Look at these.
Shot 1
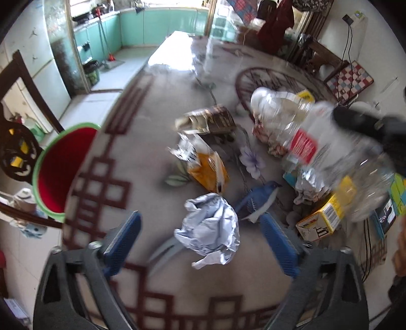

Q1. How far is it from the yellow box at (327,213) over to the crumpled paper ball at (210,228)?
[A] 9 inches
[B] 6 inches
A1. B

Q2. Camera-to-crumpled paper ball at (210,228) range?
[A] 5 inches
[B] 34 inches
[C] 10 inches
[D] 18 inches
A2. A

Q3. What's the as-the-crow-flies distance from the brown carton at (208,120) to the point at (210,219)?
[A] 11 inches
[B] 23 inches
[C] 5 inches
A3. C

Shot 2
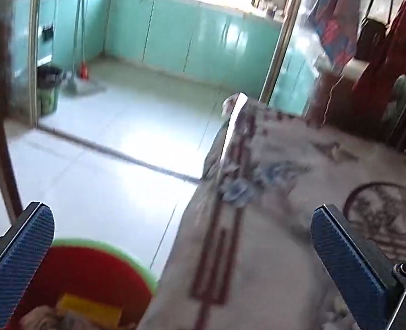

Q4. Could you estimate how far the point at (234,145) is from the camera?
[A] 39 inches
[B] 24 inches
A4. B

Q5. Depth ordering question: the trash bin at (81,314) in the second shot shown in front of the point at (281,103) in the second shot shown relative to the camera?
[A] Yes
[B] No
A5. A

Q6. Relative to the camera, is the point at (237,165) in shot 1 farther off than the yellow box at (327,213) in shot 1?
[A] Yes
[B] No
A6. A

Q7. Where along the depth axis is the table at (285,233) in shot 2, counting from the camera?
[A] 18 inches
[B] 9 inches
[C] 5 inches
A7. A

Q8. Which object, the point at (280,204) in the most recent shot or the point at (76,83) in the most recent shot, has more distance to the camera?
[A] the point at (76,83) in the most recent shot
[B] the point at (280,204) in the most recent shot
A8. A

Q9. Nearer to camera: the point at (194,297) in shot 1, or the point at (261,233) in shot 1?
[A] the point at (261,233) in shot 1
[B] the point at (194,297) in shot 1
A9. B

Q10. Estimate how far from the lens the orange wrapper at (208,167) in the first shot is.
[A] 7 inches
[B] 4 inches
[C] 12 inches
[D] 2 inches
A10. A

